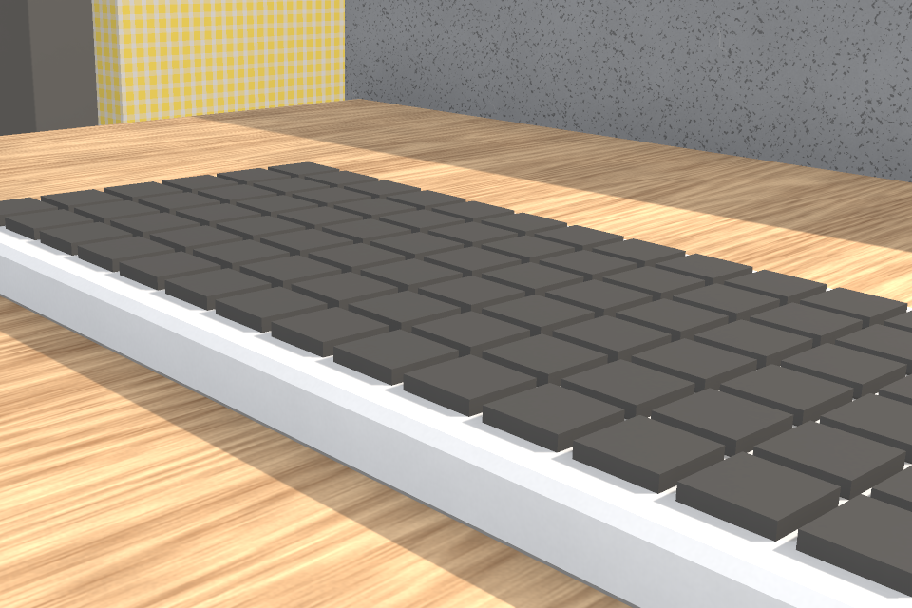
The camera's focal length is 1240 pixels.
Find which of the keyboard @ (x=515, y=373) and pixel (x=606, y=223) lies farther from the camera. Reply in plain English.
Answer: Pixel (x=606, y=223).
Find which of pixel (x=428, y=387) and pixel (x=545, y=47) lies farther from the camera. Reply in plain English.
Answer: Pixel (x=545, y=47).
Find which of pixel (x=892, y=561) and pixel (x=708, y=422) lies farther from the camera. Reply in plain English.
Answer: Pixel (x=708, y=422).
